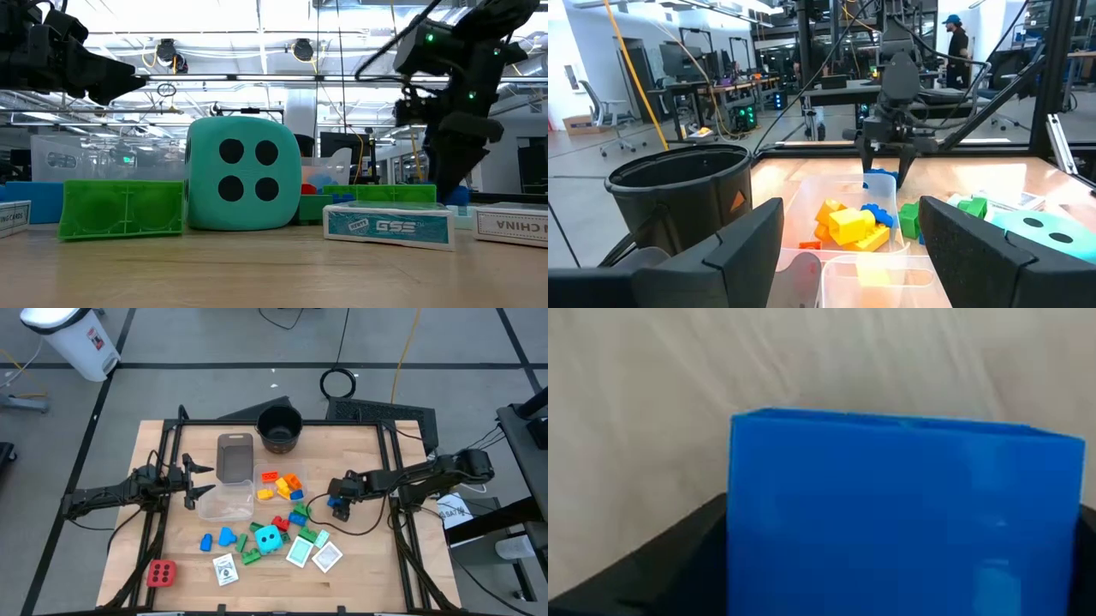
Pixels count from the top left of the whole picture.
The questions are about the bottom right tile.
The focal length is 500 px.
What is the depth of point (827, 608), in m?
0.084
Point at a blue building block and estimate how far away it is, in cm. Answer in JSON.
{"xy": [904, 533], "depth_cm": 8.3}
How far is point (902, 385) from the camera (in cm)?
12.6
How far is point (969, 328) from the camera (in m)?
0.126
